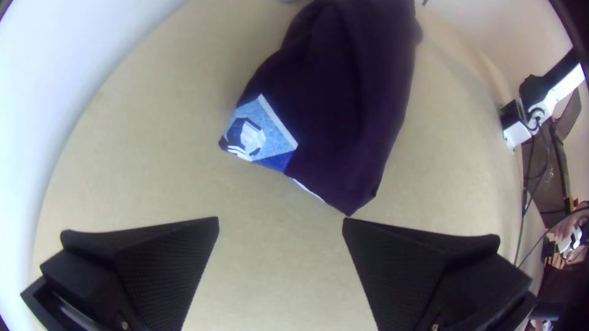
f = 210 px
- the spot at pixel [119, 57] depth (from camera): 0.283 metres
- distance between the spot at pixel [200, 183] and the spot at pixel [292, 240]: 0.102 metres
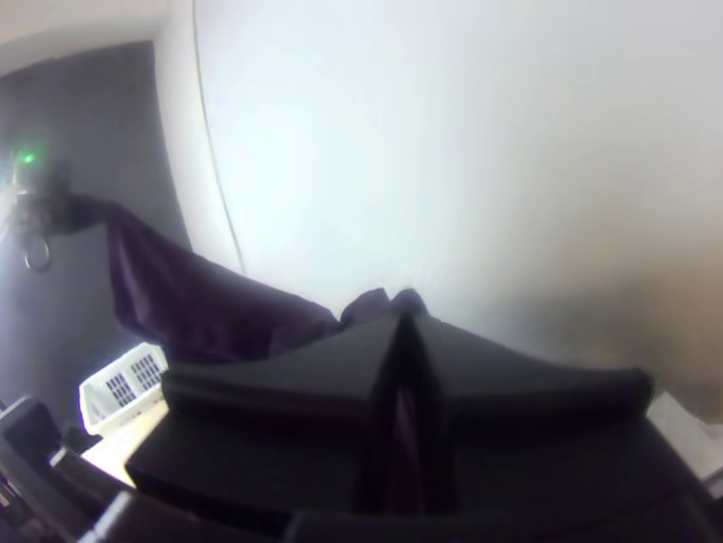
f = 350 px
- the spot at pixel [180, 38] depth (from camera): 1.115 metres
- distance between the spot at pixel [692, 284] and the spot at pixel [542, 308]: 0.319 metres
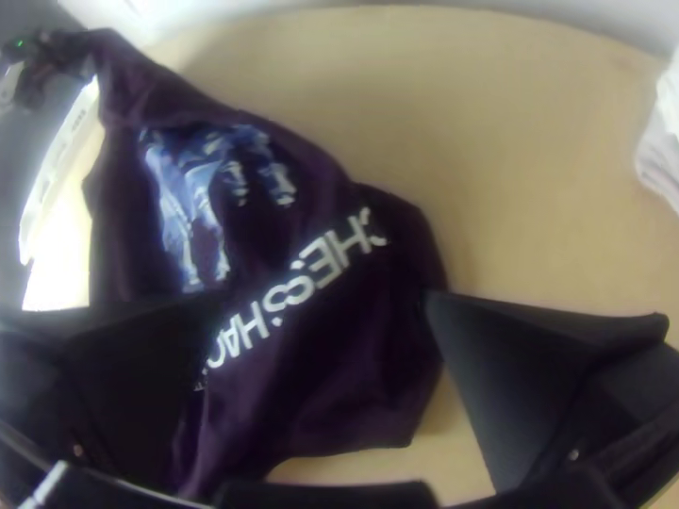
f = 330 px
- the spot at pixel [530, 234] depth (from camera): 0.200 metres
- distance between the spot at pixel [357, 451] and the spot at pixel [167, 18]: 1.201 metres
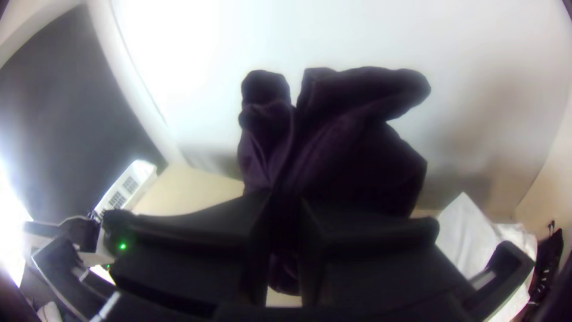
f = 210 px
- the spot at pixel [238, 189] depth (from camera): 0.572 metres
- distance between the spot at pixel [238, 189] and the spot at pixel [202, 73]: 0.432 metres
